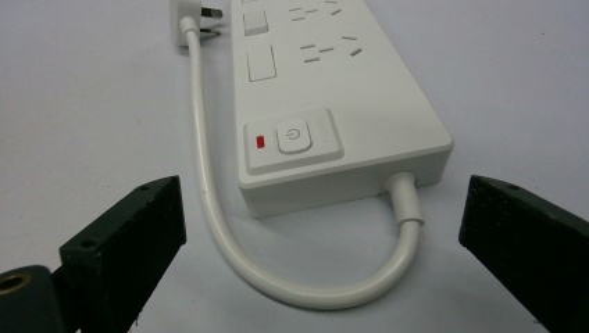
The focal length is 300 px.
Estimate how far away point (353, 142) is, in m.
0.120
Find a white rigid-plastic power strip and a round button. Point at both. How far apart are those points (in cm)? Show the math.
White rigid-plastic power strip: pixel (327, 89), depth ≈ 14.1 cm
Round button: pixel (295, 133), depth ≈ 12.3 cm
Gap in the image plane ≈ 2.7 cm
Depth gap = 14.1 − 12.3 = 1.8 cm
Straight-line distance = √(gap in the image plane² + depth gap²) = √(2.7² + 1.8²) = 3.2 cm
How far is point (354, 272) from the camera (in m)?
0.115
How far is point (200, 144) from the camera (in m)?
0.146
